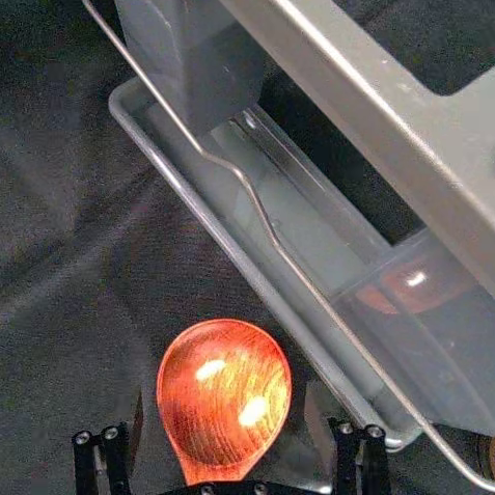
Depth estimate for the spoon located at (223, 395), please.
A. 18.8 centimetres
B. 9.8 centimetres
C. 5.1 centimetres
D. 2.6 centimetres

A

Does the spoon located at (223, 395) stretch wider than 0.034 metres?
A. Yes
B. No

A

